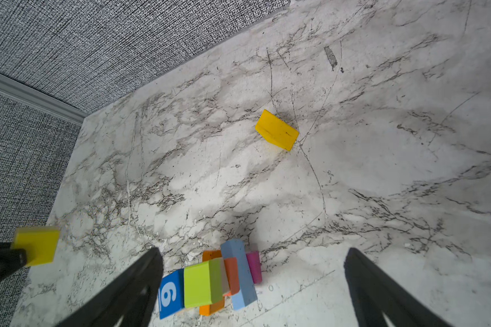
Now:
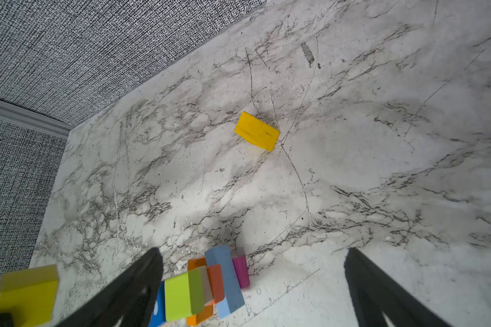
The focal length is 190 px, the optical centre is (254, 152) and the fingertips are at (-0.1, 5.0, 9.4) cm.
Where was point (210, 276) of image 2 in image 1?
[227, 267]
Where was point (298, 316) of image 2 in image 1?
[310, 315]
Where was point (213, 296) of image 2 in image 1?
[230, 287]
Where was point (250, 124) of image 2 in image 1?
[270, 122]
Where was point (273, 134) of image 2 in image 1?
[292, 134]
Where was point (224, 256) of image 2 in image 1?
[238, 250]
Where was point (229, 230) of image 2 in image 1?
[243, 225]
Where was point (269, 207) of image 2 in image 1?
[284, 205]
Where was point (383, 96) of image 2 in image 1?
[408, 103]
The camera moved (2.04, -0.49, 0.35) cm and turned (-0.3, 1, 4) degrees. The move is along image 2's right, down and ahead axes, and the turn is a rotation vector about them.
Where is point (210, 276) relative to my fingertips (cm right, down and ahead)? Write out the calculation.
In image 1: (227, 267)
Lens distortion: small
Corrected for the turn = (227, 267) rotated by (0.3, -1, -4) degrees = (232, 268)
Parallax in x = 232 - 210 = 22 px
Pixels from centre = 232 - 254 = -22 px
Depth = (focal length * move right - pixels from centre * move ahead) / parallax = (190 * 2.04 - (-22) * 0.35) / 22 = (387.6 - (-7.7)) / 22 = 395.3 / 22 = 18.0 cm
Right of the camera ≈ -4.2 cm
Down from the camera ≈ 11.1 cm
Offset = (right, down, depth) - fingertips = (-4.2, 11.1, 18.0) - (-0.1, 5.0, 9.4) = (-4.1, 6.1, 8.6) cm
Between the fingers? no
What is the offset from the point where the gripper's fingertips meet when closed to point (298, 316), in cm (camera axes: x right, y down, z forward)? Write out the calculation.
In image 1: (310, 315)
Lens distortion: small
Corrected for the turn = (310, 315) rotated by (0.3, -1, -4) degrees = (317, 308)
Parallax in x = 317 - 298 = 19 px
Pixels from centre = 317 - 254 = 63 px
Depth = (focal length * move right - pixels from centre * move ahead) / parallax = (190 * 2.04 - 63 * 0.35) / 19 = (387.6 - 22.05) / 19 = 365.55 / 19 = 19.2 cm
Right of the camera ≈ 4.5 cm
Down from the camera ≈ 15.6 cm
Offset = (right, down, depth) - fingertips = (4.5, 15.6, 19.2) - (-0.1, 5.0, 9.4) = (4.6, 10.6, 9.8) cm
Between the fingers? no
